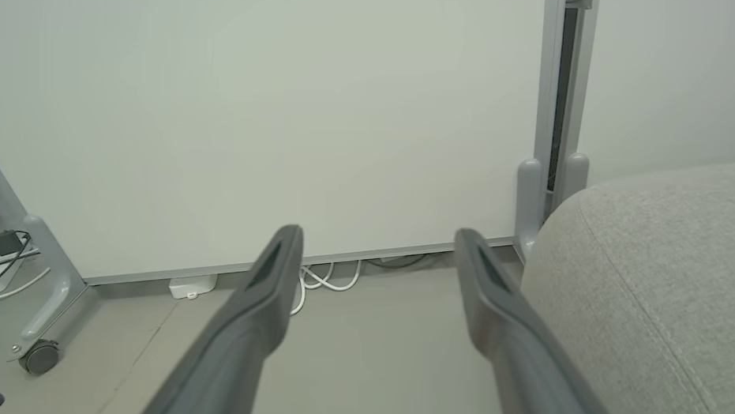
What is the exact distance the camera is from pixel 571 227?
35.5 cm

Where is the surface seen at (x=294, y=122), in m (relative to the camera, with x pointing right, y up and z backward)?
(-0.120, 0.139, -0.644)

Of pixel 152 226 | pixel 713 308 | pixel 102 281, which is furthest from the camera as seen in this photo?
pixel 102 281

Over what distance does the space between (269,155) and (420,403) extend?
469mm

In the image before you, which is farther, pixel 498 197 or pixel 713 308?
pixel 498 197

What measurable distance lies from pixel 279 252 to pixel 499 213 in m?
0.68

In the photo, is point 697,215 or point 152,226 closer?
point 697,215

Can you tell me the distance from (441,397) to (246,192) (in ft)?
1.58

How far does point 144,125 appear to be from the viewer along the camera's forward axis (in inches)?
25.86

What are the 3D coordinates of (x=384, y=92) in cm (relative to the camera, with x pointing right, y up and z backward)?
(2.7, 18.1, -61.3)

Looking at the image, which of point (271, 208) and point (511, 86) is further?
point (271, 208)

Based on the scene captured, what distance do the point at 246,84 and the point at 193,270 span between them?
0.42 meters

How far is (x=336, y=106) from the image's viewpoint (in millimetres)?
627

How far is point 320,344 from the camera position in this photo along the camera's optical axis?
0.69m

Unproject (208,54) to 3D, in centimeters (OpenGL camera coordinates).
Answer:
(-24.0, 23.0, -59.6)

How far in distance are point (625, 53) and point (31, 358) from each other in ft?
3.76

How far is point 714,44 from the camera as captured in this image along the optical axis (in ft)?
1.79

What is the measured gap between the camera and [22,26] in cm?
58.5

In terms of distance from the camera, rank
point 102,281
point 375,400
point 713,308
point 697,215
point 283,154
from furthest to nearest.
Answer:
point 102,281 → point 283,154 → point 375,400 → point 697,215 → point 713,308

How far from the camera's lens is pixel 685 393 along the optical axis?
0.19m

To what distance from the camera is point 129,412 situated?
62.1cm

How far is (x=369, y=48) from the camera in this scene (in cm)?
58.1

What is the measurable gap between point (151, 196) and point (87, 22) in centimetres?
29.5
